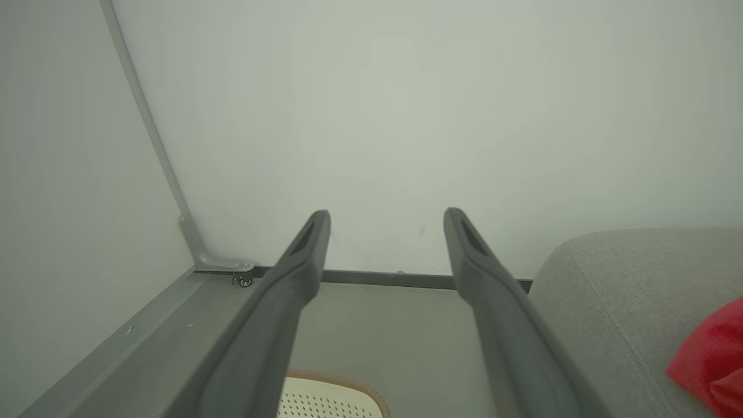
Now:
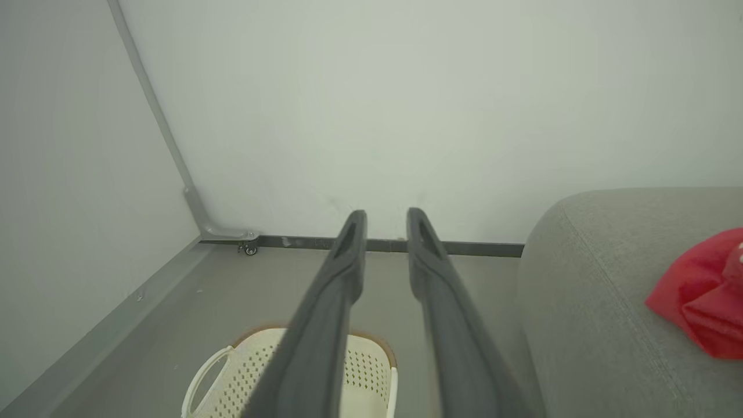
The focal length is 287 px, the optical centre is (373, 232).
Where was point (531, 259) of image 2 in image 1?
[537, 303]
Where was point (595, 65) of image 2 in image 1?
[597, 101]
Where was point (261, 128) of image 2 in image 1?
[259, 160]
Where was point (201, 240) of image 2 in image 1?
[195, 270]
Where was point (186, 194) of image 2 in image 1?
[181, 223]
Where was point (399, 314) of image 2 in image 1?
[397, 355]
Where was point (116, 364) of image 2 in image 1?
[98, 404]
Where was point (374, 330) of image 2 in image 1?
[371, 372]
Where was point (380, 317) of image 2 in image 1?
[377, 358]
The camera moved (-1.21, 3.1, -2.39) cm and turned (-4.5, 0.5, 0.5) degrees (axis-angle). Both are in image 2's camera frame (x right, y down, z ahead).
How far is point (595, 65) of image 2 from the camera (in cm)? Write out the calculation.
In image 1: (597, 101)
Lens distortion: small
Corrected for the turn = (597, 101) rotated by (4.5, -0.5, -0.5) degrees = (601, 72)
Disparity in y = 72 - 65 = 7 px, too small to triangulate
Depth ≈ 55.1 cm
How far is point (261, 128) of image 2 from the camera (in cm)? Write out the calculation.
In image 1: (259, 160)
Lens distortion: small
Corrected for the turn = (259, 160) rotated by (4.5, -0.5, -0.5) degrees = (253, 136)
Disparity in x = 253 - 261 = -8 px, too small to triangulate
Depth ≈ 80.5 cm
